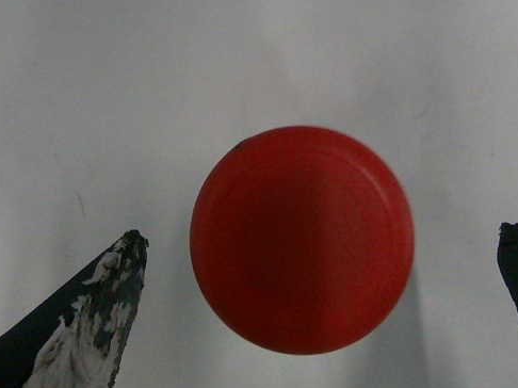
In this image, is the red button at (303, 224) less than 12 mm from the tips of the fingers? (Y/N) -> N
